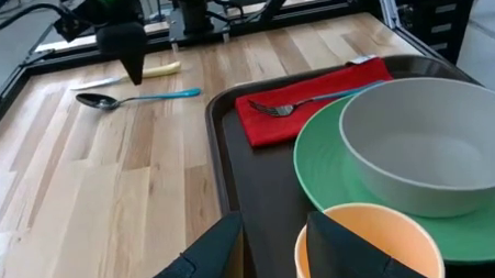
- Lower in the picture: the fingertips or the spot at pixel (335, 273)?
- the spot at pixel (335, 273)
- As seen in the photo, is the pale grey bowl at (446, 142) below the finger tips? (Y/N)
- N
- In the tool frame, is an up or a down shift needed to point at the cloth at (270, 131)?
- down
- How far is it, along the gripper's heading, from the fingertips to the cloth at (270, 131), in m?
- 0.360 meters
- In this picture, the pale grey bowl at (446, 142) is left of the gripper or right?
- right
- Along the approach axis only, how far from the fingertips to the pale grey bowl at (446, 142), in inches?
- 11.0 inches
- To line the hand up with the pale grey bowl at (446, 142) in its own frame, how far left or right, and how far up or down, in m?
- right: 0.209 meters / down: 0.050 meters
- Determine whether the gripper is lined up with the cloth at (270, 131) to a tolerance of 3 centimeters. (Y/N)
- N
